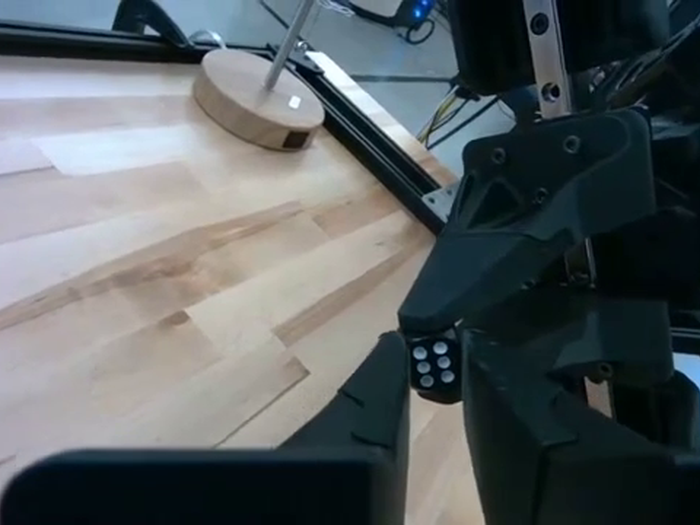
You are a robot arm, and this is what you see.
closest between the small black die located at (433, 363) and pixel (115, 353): small black die located at (433, 363)
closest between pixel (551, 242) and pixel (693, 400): pixel (551, 242)
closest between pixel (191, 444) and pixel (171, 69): pixel (191, 444)
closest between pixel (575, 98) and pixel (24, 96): pixel (575, 98)
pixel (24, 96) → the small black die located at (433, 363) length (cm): 42
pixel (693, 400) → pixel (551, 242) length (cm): 9
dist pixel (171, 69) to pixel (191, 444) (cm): 41
